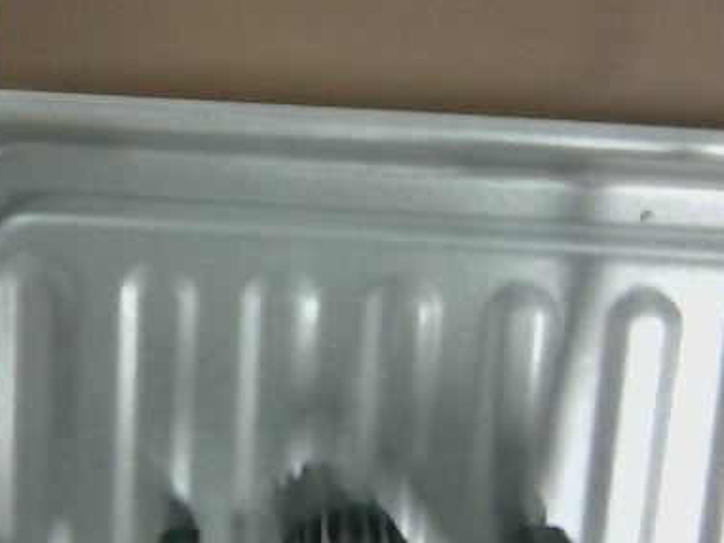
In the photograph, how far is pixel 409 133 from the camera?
133mm

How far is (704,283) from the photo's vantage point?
151 millimetres

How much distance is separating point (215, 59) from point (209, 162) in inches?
0.66

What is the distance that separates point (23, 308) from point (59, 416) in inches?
0.77

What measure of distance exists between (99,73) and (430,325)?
69mm

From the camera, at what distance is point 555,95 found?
14.7 centimetres

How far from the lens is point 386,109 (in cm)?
14.6

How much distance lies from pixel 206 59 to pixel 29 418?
67mm

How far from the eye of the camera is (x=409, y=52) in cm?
14.5

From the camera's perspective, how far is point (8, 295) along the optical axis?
0.14m

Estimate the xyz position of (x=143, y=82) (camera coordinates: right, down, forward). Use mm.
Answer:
(-36, -31, 142)

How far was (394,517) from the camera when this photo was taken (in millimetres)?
154

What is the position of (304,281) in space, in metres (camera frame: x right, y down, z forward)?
(-0.010, 0.002, 0.147)

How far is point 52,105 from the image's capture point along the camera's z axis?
12.8 cm

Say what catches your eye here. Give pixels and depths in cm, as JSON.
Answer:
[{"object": "ribbed pale tray", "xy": [255, 181], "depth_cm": 14.4}]
